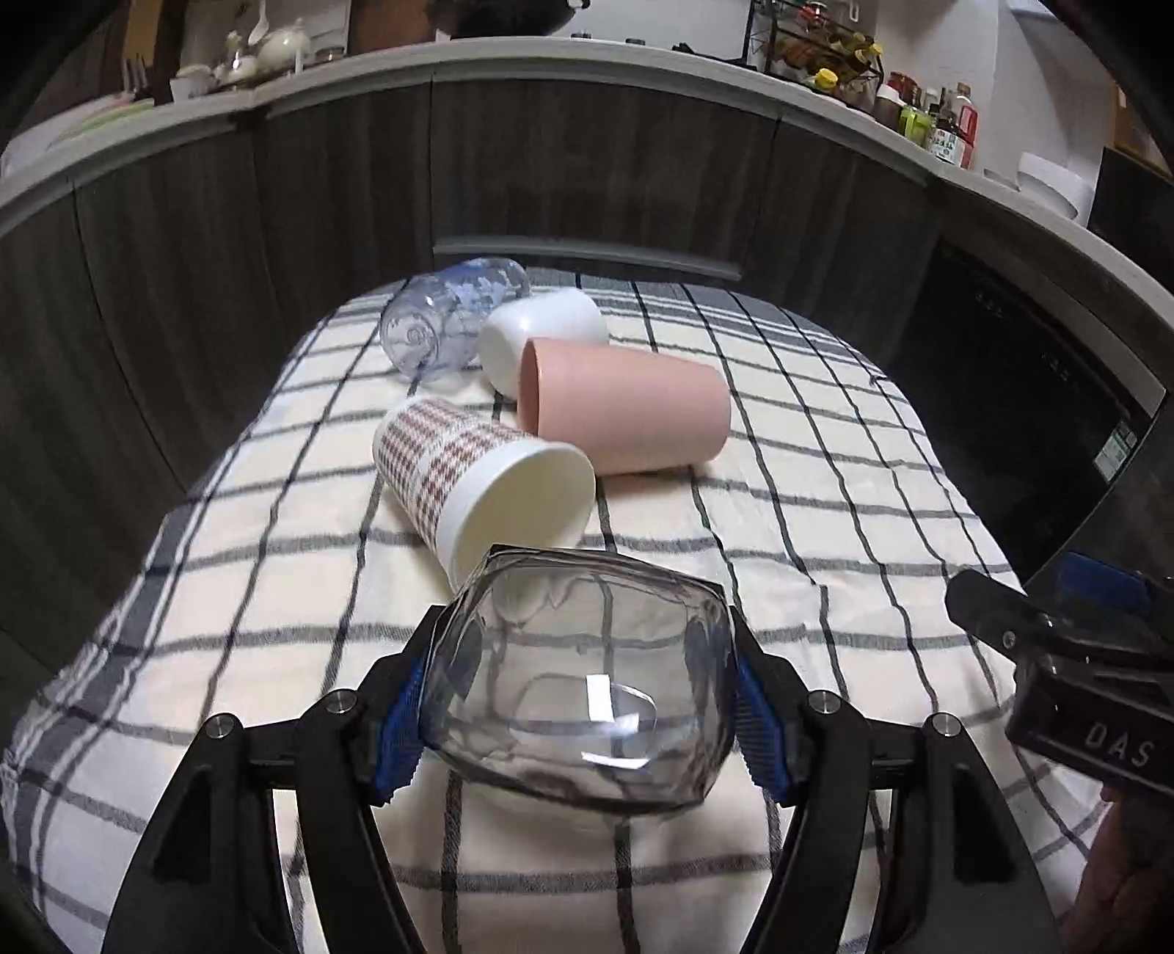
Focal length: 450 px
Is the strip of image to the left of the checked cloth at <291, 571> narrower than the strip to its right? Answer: yes
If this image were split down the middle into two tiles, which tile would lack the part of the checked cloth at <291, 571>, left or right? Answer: right
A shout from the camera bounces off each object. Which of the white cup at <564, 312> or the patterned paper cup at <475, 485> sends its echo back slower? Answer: the white cup
